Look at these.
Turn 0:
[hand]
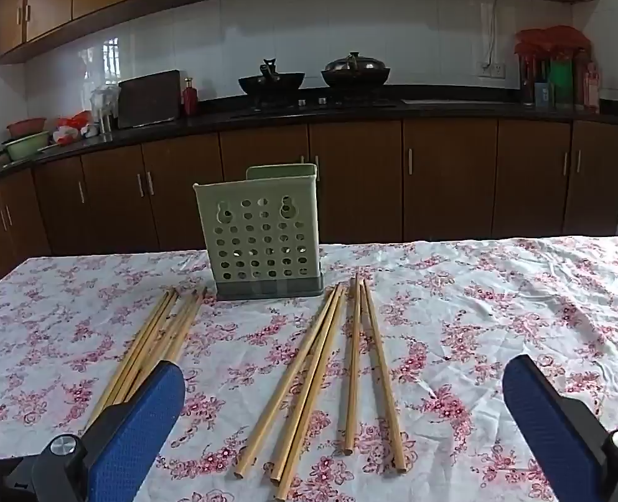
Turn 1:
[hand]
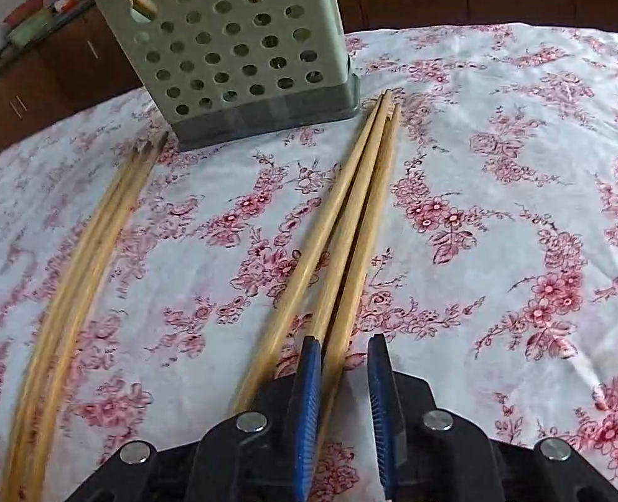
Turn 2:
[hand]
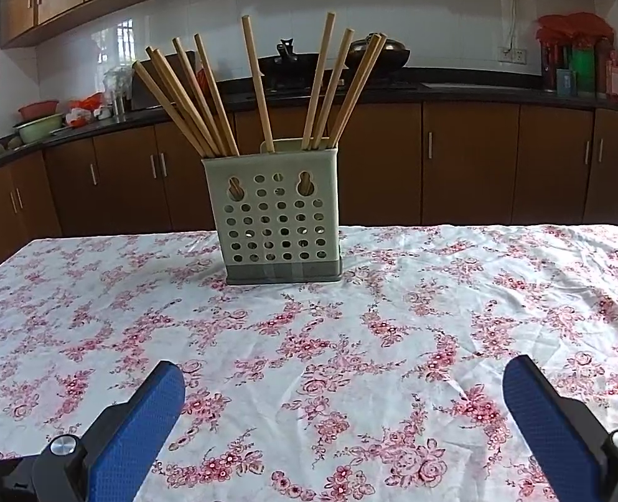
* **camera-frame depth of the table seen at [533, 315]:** 1.0 ft
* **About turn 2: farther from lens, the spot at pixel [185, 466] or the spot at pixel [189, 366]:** The spot at pixel [189, 366]
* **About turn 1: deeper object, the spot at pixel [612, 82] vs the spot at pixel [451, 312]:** The spot at pixel [612, 82]
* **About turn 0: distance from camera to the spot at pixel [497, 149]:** 4.7 ft
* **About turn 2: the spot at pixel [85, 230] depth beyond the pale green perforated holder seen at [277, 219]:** 4.7 ft
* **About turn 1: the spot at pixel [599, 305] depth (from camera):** 0.4 ft
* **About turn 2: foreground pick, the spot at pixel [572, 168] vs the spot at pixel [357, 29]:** The spot at pixel [572, 168]
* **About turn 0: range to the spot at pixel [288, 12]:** 5.9 ft
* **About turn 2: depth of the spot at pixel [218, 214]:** 1.3 ft
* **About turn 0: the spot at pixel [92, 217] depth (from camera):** 5.7 ft
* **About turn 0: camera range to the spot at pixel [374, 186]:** 5.1 ft
